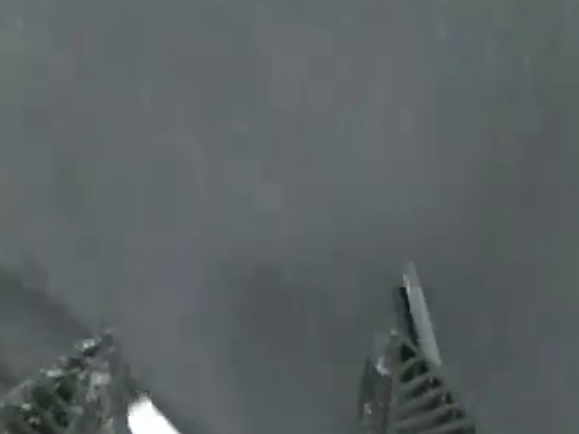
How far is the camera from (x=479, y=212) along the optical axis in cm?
19.4

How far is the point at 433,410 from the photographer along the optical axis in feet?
0.342

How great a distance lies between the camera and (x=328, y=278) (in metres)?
0.181

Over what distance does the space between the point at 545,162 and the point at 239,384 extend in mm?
97

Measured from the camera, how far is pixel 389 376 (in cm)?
11.3

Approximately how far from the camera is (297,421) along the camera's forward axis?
0.591ft

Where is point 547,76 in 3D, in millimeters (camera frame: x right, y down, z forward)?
(65, -35, 198)

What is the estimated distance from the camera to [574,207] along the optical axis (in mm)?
203

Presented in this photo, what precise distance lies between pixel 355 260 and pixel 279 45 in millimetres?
55

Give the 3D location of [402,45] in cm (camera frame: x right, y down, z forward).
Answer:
(2.7, -4.1, 18.5)

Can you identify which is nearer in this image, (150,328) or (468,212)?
(150,328)

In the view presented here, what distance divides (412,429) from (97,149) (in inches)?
3.73

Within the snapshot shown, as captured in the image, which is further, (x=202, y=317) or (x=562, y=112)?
(x=562, y=112)

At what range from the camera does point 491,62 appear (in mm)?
193

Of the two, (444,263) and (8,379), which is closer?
(8,379)

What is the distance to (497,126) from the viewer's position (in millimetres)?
195

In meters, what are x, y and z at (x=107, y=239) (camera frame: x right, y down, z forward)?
(-0.041, 0.005, 0.163)

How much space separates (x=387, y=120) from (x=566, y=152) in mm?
51

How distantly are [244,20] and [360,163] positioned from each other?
4.4 centimetres

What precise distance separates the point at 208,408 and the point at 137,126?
6.9 centimetres

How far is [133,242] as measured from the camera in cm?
16.5
